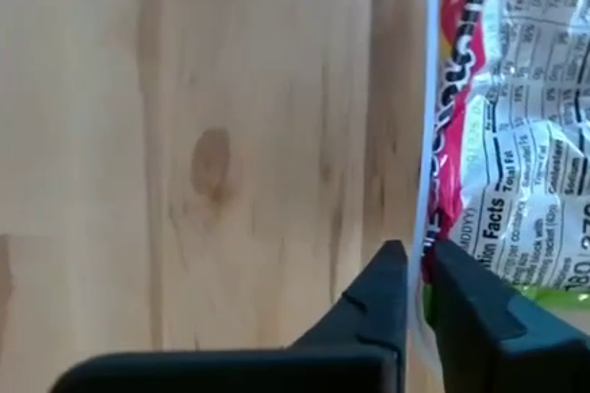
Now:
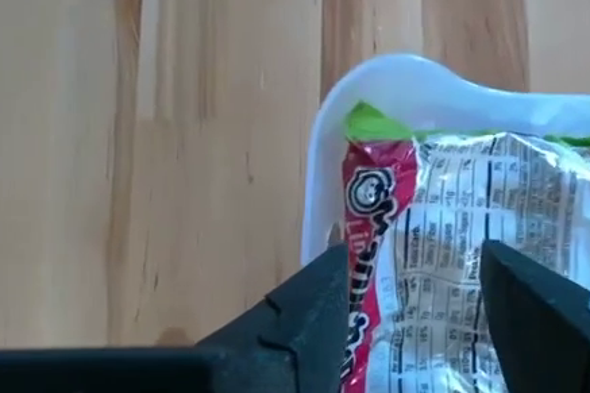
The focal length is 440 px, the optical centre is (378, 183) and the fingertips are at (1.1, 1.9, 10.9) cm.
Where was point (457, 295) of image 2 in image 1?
[564, 41]
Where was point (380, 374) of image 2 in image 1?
[475, 130]
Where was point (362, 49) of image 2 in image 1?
out of view
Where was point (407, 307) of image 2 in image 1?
[504, 59]
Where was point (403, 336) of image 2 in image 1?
[498, 94]
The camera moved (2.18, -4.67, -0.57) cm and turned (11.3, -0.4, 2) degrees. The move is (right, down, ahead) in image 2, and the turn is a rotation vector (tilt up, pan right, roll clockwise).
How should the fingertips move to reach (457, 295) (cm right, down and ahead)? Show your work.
Same point in image 1: (564, 41)
Lens distortion: small
Without the rotation = (564, 41) rotated by (-11.3, 0.4, -2) degrees = (556, 126)
Parallax in y = 126 - 295 = -169 px
Pixels from centre = 126 - 183 = -57 px
Depth = (focal length · move down - pixels from centre · move ahead) / parallax = (440 · (-4.67) - (-57) · (-0.57)) / (-169) = (-2054.8 - 32.49) / (-169) = -2087.29 / (-169) = 12.4 cm
Right of the camera = (x - centre x) · depth / focal length = (457 - 378) · 12.4 / 440 = 2.2 cm
Down from the camera = (y - centre y) · depth / focal length = (295 - 183) · 12.4 / 440 = 3.2 cm
From the fingertips = (right, down, depth) - fingertips = (2.2, 3.2, 12.4) - (1.1, 1.9, 10.9) = (1.1, 1.3, 1.5) cm
Between the fingers? maybe
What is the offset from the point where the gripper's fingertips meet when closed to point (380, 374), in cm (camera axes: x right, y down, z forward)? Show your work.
Same point in image 1: (475, 130)
Lens distortion: small
Without the rotation = (475, 130) rotated by (-11.3, 0.4, -2) degrees = (477, 214)
Parallax in y = 214 - 374 = -160 px
Pixels from centre = 214 - 183 = 31 px
Depth = (focal length · move down - pixels from centre · move ahead) / parallax = (440 · (-4.67) - 31 · (-0.57)) / (-160) = (-2054.8 - (-17.67)) / (-160) = -2037.13 / (-160) = 12.7 cm
Right of the camera = (x - centre x) · depth / focal length = (380 - 378) · 12.7 / 440 = 0.1 cm
Down from the camera = (y - centre y) · depth / focal length = (374 - 183) · 12.7 / 440 = 5.5 cm
From the fingertips = (right, down, depth) - fingertips = (0.1, 5.5, 12.7) - (1.1, 1.9, 10.9) = (-1.0, 3.6, 1.8) cm
Between the fingers? no
